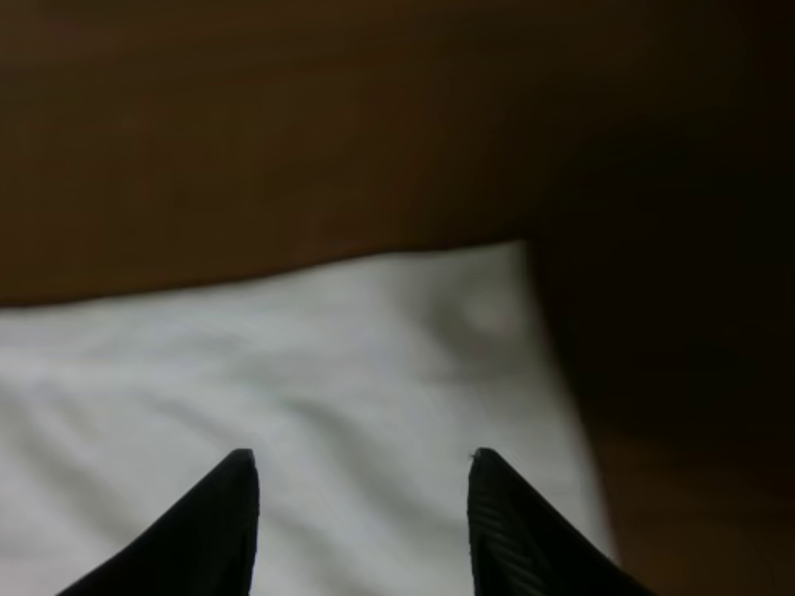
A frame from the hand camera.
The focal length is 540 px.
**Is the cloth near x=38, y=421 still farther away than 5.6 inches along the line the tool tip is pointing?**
No.

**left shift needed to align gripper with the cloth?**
Yes.

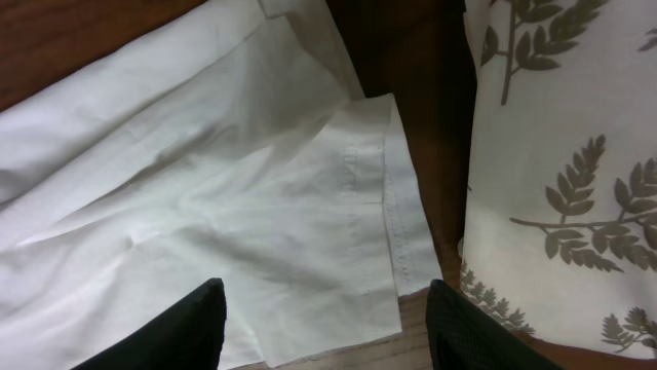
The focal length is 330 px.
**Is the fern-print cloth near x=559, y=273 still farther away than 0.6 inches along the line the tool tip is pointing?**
Yes.

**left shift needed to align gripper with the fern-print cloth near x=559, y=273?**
No.

